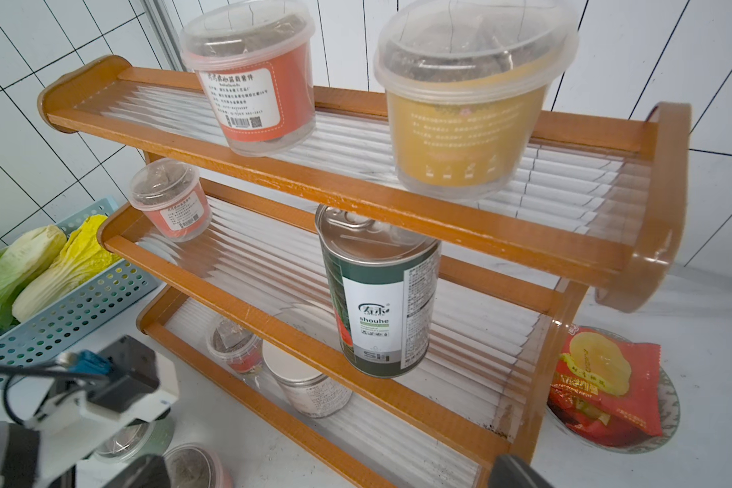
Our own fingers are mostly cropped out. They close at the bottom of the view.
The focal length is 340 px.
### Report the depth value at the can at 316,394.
around 0.347 m

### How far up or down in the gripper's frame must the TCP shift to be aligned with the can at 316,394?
0.165 m down

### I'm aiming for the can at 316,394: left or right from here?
left

